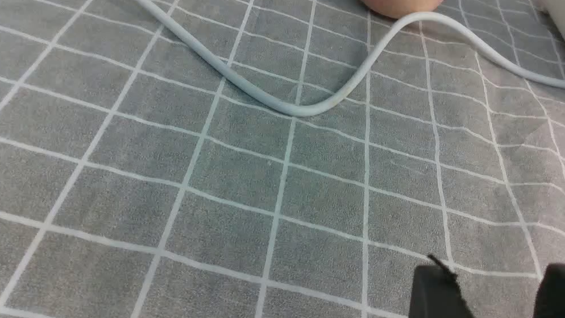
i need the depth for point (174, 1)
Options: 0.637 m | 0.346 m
0.346 m
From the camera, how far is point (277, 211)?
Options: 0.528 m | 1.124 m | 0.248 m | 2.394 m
0.248 m
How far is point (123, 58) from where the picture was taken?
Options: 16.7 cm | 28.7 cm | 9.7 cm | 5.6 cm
28.7 cm
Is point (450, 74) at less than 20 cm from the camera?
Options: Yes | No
No
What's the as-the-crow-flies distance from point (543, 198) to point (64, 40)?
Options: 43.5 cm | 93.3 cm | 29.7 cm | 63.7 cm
29.7 cm
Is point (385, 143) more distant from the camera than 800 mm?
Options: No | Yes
No
